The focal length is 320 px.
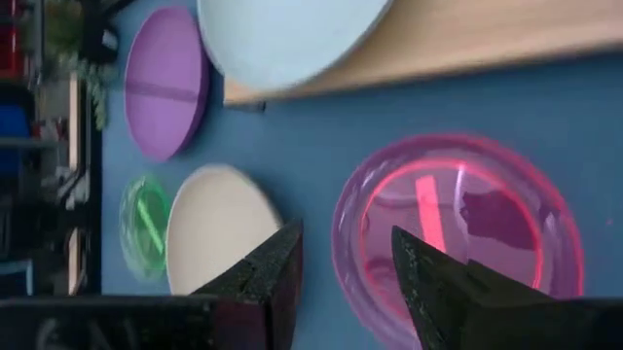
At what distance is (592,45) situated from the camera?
0.465ft

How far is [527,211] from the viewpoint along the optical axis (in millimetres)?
184

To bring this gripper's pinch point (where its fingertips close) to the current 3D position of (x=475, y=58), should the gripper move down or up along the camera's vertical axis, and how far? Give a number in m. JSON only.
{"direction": "up", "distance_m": 0.083}

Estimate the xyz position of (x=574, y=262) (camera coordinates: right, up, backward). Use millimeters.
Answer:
(142, -46, -170)

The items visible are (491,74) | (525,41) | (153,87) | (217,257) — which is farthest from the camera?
(153,87)

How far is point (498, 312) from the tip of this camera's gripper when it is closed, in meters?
0.06

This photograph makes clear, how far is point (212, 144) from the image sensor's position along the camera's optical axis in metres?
0.38

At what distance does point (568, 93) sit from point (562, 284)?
0.11 meters

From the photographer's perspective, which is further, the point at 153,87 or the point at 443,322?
the point at 153,87

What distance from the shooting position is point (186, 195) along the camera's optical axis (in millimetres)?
371

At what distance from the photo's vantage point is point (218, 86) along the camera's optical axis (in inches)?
14.58

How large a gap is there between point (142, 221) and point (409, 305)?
0.49m

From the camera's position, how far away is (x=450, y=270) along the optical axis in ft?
0.23

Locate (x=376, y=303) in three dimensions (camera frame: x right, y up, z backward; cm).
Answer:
(5.0, -10.0, -24.9)

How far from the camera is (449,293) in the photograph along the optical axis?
6.7 cm

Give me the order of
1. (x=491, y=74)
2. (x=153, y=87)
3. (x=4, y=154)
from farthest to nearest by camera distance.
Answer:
(x=4, y=154) > (x=153, y=87) > (x=491, y=74)

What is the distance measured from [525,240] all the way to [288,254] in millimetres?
172

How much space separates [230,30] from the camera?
0.870ft

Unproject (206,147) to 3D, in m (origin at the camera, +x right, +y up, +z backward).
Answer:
(-0.130, 0.037, -0.387)

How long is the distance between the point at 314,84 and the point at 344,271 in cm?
15.5

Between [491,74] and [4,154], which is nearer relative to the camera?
[491,74]

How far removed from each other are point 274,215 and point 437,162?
145mm

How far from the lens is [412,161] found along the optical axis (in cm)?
22.9

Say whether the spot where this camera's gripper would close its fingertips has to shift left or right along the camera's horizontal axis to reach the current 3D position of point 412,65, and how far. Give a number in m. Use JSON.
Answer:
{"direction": "right", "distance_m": 0.050}

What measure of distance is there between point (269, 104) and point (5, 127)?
3508 millimetres

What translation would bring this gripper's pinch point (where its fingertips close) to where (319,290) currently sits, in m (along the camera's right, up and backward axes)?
(-0.004, -0.083, -0.175)
